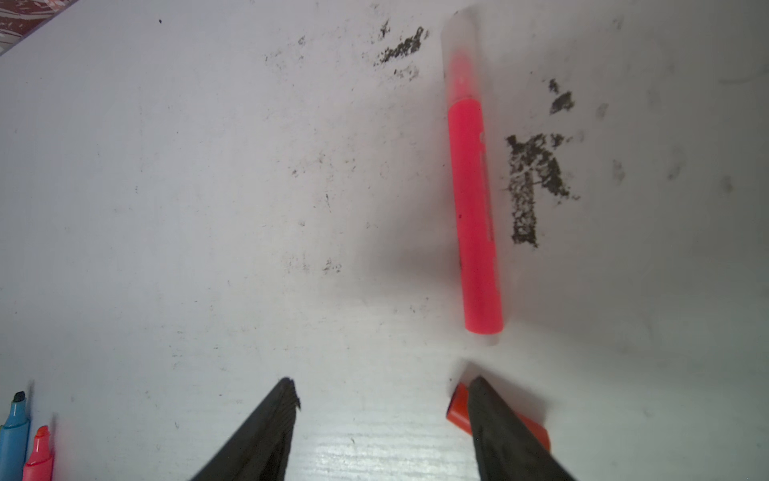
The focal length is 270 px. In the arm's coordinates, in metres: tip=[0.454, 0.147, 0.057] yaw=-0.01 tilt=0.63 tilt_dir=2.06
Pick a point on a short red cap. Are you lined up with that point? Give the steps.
Short red cap: at (457, 408)
Where the gripper would land if it went straight down: (408, 351)
Error right in the image ≈ 0.023 m
Error up in the image ≈ -0.022 m
Image right, in the arm's axes = (cos(yaw), sin(yaw)) = (cos(-0.01), sin(-0.01)) = (1.000, -0.010)
Image up, in the arm's axes = (-sin(yaw), cos(yaw)) = (0.010, 1.000)
Move = error right · image right + error up · image up = 0.023 · (1.000, -0.010) + (-0.022) · (0.010, 1.000) = (0.023, -0.022) m
New position = tip + move = (0.454, 0.147) + (0.023, -0.022) = (0.477, 0.125) m
Distance to move = √(0.023² + (-0.022)²) = 0.032 m
Lined up (within 0.02 m)? 0.032 ≥ 0.02, so no
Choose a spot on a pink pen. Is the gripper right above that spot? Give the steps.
Pink pen: at (474, 217)
Where the gripper would land if it went straight down: (408, 351)
Error right in the image ≈ 0.032 m
Error up in the image ≈ 0.058 m
Image right, in the arm's axes = (cos(yaw), sin(yaw)) = (cos(-0.01), sin(-0.01)) = (1.000, -0.010)
Image up, in the arm's axes = (-sin(yaw), cos(yaw)) = (0.010, 1.000)
Move = error right · image right + error up · image up = 0.032 · (1.000, -0.010) + 0.058 · (0.010, 1.000) = (0.033, 0.058) m
New position = tip + move = (0.454, 0.147) + (0.033, 0.058) = (0.487, 0.205) m
Distance to move = √(0.033² + 0.058²) = 0.067 m
Lined up (within 0.02 m)? 0.067 ≥ 0.02, so no
